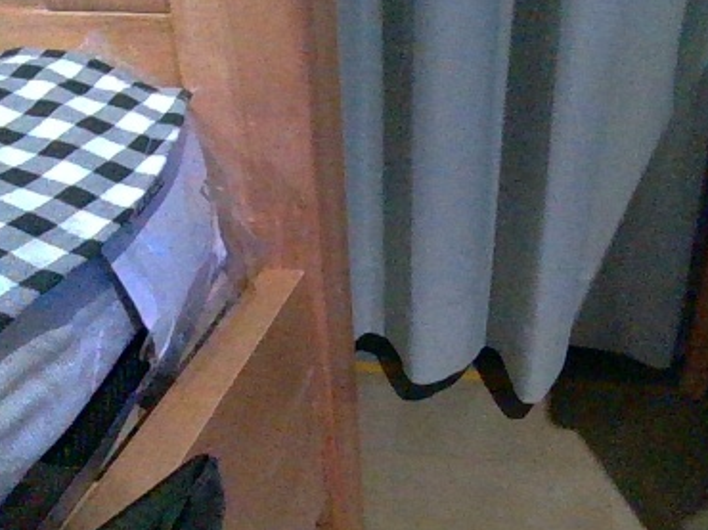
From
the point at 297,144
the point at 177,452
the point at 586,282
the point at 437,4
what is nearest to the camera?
the point at 177,452

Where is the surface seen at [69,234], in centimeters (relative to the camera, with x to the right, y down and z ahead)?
(-9.1, -0.9, 26.3)

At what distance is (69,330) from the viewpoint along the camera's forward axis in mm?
263

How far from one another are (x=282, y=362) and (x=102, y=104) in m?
0.14

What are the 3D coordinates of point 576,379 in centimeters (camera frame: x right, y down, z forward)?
(28.7, 14.7, 95.0)

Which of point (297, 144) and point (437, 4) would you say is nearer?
point (297, 144)

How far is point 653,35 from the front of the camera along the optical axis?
74.2cm

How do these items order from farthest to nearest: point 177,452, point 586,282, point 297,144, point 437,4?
point 586,282 → point 437,4 → point 297,144 → point 177,452

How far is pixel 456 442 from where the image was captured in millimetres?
860

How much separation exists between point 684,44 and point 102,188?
65.7 cm

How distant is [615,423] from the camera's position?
86.7 cm

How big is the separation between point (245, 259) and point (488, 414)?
1.914 feet

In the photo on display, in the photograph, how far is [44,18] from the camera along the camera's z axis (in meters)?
0.37

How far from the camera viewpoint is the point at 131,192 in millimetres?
292

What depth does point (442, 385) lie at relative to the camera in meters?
0.96

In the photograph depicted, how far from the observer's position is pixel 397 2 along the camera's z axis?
2.422 feet

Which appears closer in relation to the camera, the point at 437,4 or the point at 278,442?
the point at 278,442

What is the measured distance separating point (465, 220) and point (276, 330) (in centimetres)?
47.6

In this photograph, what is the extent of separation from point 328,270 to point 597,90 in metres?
0.43

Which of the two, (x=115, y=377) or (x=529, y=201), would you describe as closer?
(x=115, y=377)

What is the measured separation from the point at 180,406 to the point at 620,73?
0.62 metres

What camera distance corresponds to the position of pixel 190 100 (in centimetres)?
36.4

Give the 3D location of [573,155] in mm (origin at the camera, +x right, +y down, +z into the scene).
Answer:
(218, -109, 751)
